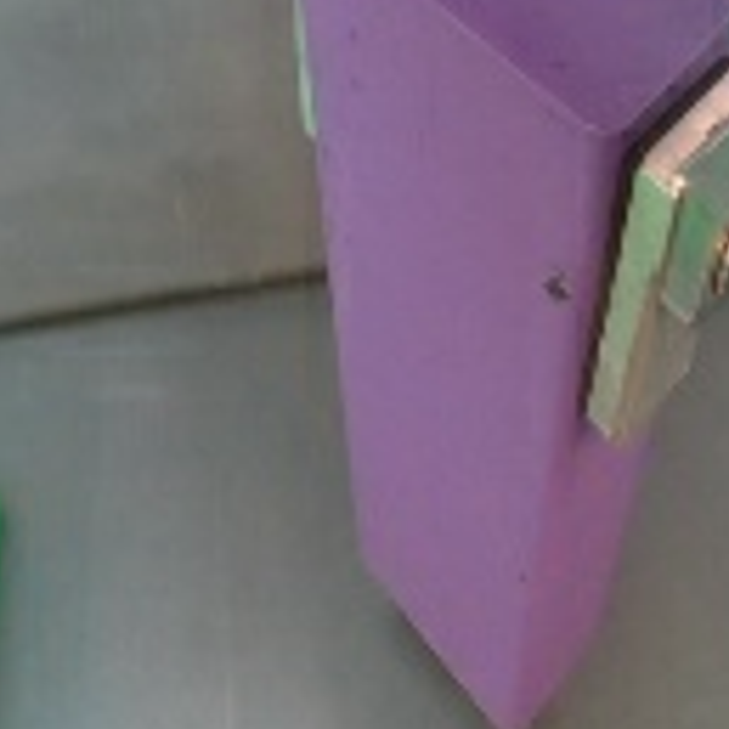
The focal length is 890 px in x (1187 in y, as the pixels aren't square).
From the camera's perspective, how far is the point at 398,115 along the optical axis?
13.3 centimetres

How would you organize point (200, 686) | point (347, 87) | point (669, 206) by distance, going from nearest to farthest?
point (669, 206)
point (347, 87)
point (200, 686)

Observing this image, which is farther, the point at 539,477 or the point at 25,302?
the point at 25,302

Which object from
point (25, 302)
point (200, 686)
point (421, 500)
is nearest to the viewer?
point (421, 500)

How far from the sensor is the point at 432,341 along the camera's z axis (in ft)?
0.52

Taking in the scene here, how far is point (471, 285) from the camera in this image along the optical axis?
0.14 metres

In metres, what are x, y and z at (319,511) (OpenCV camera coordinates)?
(-0.015, 0.037, 0.298)

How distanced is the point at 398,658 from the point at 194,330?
0.12 meters

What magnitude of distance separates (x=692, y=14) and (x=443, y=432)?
0.08 meters

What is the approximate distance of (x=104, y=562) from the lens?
0.29m

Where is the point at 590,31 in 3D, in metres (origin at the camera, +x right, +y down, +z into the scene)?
(0.029, -0.032, 0.111)

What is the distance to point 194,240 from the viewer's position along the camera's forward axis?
13.07 inches

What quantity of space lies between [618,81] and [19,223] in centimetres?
26.9

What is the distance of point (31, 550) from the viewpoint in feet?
0.97

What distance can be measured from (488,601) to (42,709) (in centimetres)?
15.4

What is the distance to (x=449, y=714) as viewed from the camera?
10.40 inches

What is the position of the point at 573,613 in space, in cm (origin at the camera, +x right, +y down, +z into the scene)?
(4.9, 4.4, 20.3)

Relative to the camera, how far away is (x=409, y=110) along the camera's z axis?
13.1 cm

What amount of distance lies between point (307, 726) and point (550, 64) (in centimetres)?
19.5

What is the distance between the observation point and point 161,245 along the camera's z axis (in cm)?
33.2

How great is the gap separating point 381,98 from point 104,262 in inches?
8.64

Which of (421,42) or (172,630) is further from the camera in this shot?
(172,630)

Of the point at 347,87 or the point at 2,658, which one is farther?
the point at 2,658
